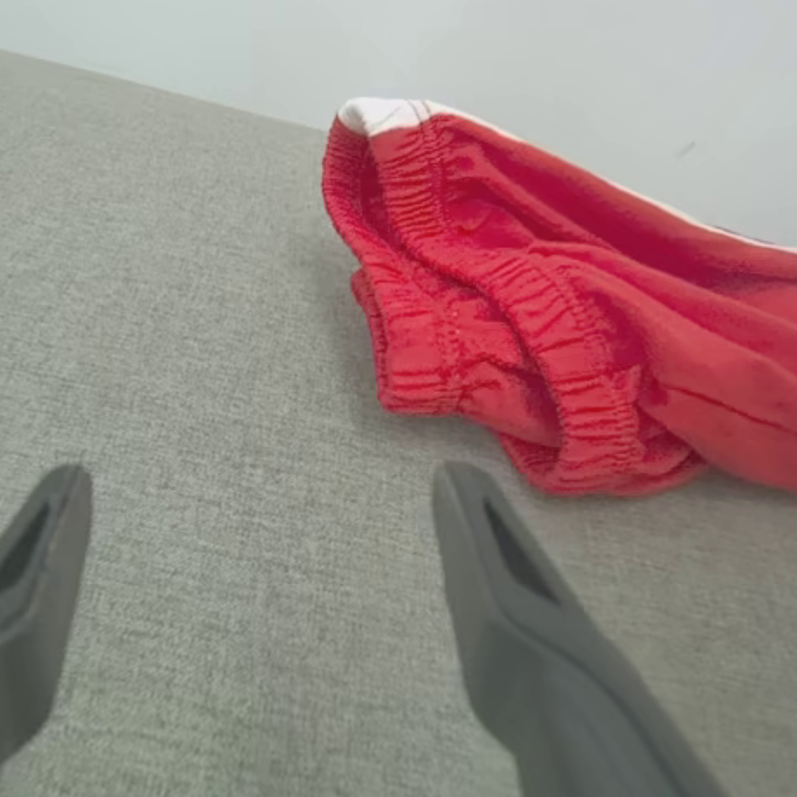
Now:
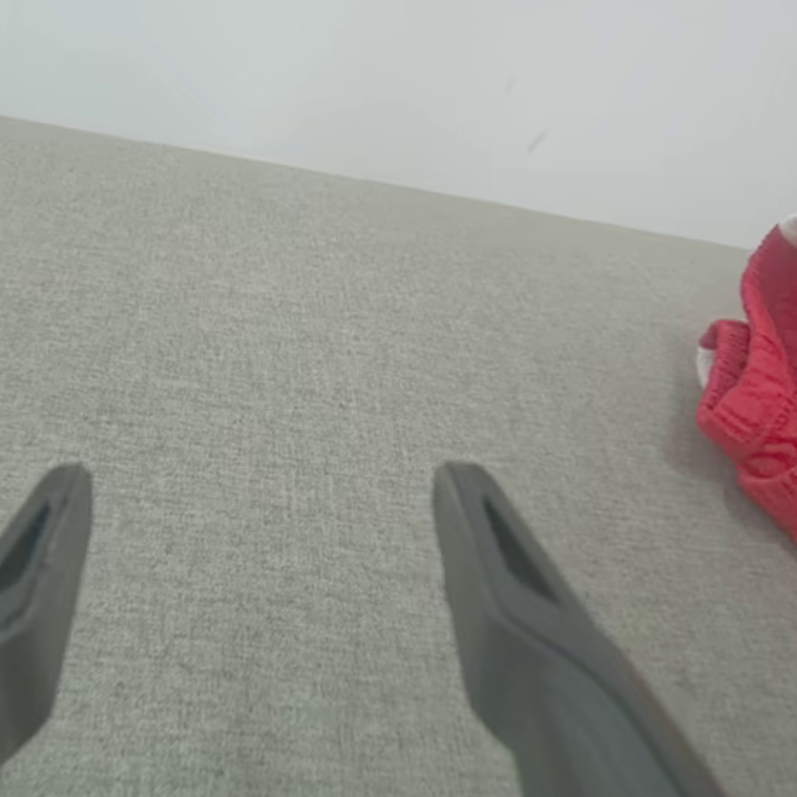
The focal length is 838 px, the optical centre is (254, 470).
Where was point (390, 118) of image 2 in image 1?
[540, 110]
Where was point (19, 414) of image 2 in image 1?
[155, 449]
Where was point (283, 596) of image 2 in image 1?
[456, 709]
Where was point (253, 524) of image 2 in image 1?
[421, 611]
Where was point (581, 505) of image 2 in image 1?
[796, 614]
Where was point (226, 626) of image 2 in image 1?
[389, 742]
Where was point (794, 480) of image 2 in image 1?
moved
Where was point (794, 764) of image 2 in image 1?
out of view
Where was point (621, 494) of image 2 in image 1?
out of view
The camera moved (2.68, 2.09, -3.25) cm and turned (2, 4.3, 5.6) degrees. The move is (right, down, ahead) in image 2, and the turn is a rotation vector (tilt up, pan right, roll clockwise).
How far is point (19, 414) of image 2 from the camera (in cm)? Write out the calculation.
In image 1: (155, 449)
Lens distortion: small
Without the rotation = (155, 449) rotated by (-2, -4.3, -5.6) degrees = (90, 491)
Parallax in y = 491 - 414 = 77 px
Pixels from centre = 491 - 470 = 21 px
Depth = (focal length × move down - pixels from centre × move ahead) / parallax = (838 × 2.09 - 21 × (-3.25)) / 77 = (1751.42 - (-68.25)) / 77 = 1819.67 / 77 = 23.6 cm
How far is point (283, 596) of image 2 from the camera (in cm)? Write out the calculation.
In image 1: (456, 709)
Lens distortion: small
Without the rotation = (456, 709) rotated by (-2, -4.3, -5.6) degrees = (416, 719)
Parallax in x = 416 - 283 = 133 px
Pixels from centre = 416 - 254 = 162 px
Depth = (focal length × move right - pixels from centre × move ahead) / parallax = (838 × 2.68 - 162 × (-3.25)) / 133 = (2245.84 - (-526.5)) / 133 = 2772.34 / 133 = 20.8 cm
